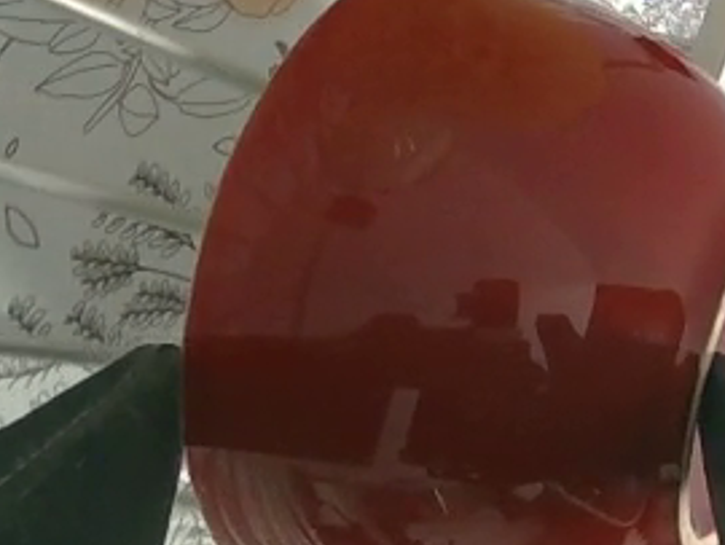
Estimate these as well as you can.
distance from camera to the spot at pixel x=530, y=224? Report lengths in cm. 13 cm
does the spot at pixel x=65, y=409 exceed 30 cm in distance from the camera no
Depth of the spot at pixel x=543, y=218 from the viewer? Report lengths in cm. 13 cm
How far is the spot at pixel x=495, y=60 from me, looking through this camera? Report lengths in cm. 15 cm
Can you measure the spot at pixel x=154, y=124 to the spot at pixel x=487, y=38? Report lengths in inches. 3 in
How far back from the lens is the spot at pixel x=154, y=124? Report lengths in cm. 21 cm
